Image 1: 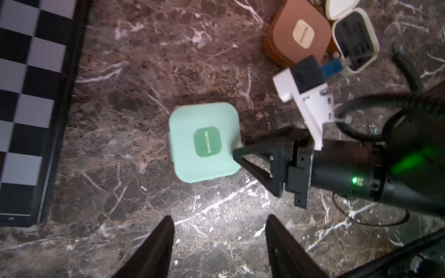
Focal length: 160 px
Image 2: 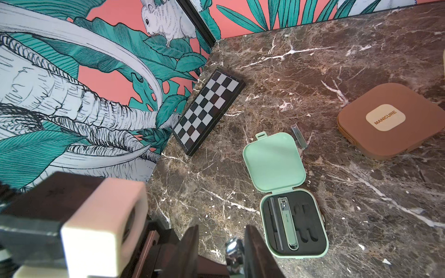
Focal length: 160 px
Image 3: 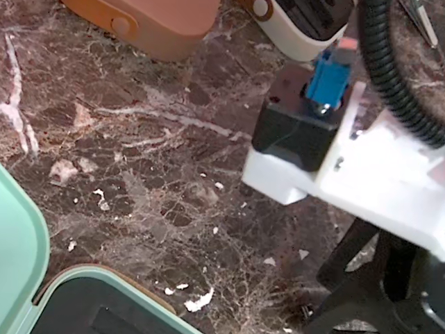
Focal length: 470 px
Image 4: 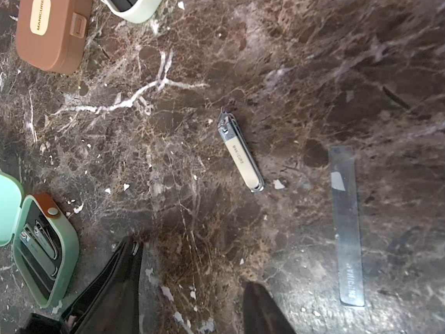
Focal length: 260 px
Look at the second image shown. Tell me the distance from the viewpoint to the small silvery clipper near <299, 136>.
351 millimeters
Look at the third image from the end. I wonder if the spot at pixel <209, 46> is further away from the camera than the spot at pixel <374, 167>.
yes
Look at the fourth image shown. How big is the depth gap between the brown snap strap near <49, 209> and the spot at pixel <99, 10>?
38 millimeters
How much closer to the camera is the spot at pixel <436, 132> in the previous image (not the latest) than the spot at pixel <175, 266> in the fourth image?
52 millimeters
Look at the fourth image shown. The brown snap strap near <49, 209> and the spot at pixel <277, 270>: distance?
267 millimeters
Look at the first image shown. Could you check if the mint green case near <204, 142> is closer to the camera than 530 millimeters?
yes
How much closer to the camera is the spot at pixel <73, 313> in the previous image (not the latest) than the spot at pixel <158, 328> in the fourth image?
40 millimeters
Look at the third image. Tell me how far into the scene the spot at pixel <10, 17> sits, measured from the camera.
270 millimeters
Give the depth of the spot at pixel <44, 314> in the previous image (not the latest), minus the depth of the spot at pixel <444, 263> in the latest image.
41 millimeters
